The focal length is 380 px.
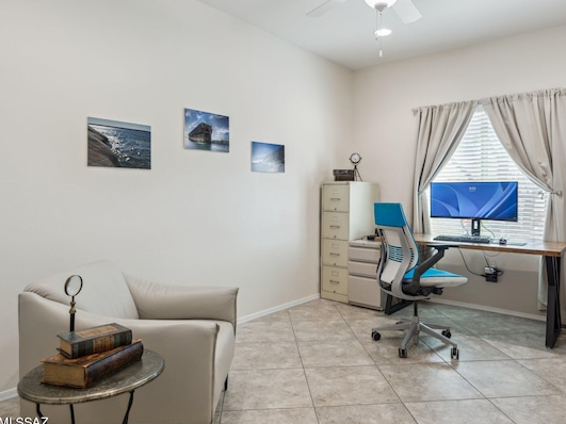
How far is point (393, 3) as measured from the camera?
2.58 meters

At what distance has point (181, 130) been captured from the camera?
3178mm

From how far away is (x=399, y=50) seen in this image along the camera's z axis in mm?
4275

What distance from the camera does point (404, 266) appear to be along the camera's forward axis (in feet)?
9.41

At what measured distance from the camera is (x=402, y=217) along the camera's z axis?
2792mm

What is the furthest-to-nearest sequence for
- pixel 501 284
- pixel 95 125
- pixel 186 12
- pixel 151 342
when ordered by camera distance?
pixel 501 284 > pixel 186 12 > pixel 95 125 > pixel 151 342

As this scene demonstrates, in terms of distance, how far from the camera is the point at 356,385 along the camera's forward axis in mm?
2407

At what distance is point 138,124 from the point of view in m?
2.90

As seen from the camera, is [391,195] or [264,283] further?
[391,195]

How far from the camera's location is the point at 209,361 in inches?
65.2

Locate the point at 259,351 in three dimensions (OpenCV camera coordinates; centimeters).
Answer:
(-18, 110, 297)

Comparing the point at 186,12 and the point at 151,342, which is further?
the point at 186,12

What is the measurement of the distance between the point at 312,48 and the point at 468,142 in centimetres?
204

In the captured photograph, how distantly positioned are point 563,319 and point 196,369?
353 centimetres

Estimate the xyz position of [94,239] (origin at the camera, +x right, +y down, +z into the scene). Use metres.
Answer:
(-1.31, 0.19, 2.68)

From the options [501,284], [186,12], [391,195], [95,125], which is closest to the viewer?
[95,125]

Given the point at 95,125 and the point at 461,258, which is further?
the point at 461,258

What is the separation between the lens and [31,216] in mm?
2397

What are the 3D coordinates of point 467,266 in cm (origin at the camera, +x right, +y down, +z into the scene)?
(207, 62, 416)

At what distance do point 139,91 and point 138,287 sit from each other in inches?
58.4

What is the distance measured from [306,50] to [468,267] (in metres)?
3.07

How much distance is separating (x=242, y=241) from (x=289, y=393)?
1652mm

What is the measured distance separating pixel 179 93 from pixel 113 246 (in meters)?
1.34
